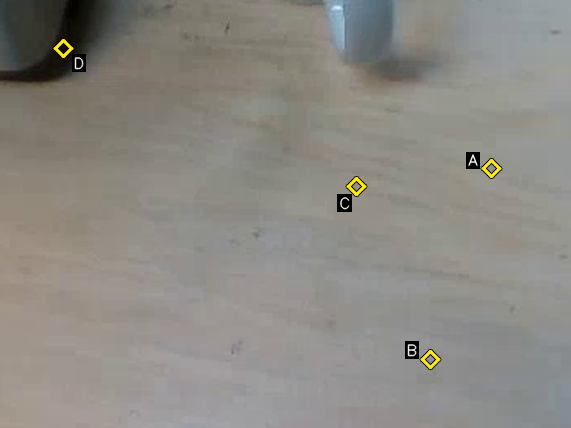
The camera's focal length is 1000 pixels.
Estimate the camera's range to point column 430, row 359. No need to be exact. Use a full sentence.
Along the camera's viewing axis, point column 430, row 359 is 12 inches out.
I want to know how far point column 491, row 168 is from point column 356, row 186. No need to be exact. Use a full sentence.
The segment joining point column 491, row 168 and point column 356, row 186 has a length of 2 inches.
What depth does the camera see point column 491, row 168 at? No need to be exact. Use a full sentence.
Point column 491, row 168 sits 13 inches from the camera.
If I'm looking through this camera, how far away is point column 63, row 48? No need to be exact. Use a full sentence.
The z-distance from the camera to point column 63, row 48 is 15 inches.
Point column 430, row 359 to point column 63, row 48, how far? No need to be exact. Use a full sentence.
The actual distance between point column 430, row 359 and point column 63, row 48 is close to 7 inches.
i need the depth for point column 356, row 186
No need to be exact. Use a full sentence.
From the look of it, point column 356, row 186 is 13 inches from the camera.
